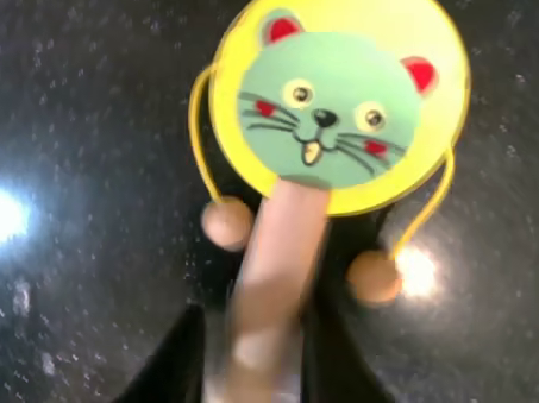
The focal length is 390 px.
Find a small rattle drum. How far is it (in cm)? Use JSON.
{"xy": [340, 94], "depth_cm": 7.5}
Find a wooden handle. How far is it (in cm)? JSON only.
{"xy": [274, 260], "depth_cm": 8.2}
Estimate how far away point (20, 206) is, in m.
0.104
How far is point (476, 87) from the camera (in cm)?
8.1
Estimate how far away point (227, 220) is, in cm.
8.7
